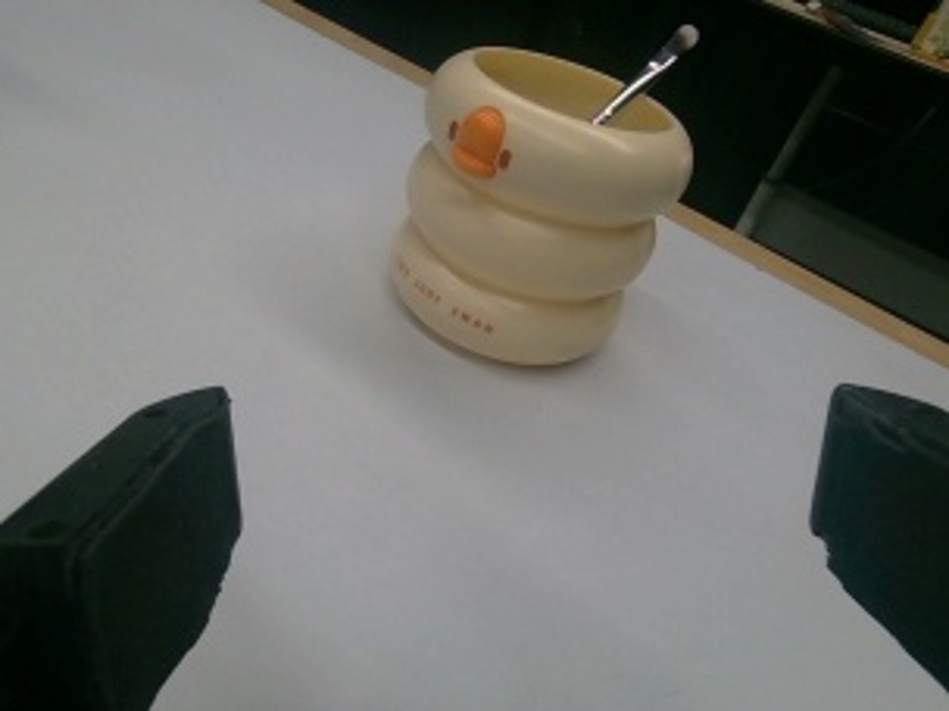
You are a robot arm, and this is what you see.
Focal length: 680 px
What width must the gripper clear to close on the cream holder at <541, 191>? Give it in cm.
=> That'd be about 9.6 cm.
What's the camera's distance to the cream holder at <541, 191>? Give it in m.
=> It's 0.225 m away.
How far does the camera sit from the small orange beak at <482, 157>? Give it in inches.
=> It's about 8.8 in away.
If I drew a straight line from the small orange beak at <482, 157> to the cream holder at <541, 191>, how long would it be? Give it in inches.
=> Straight line: 0.9 in.
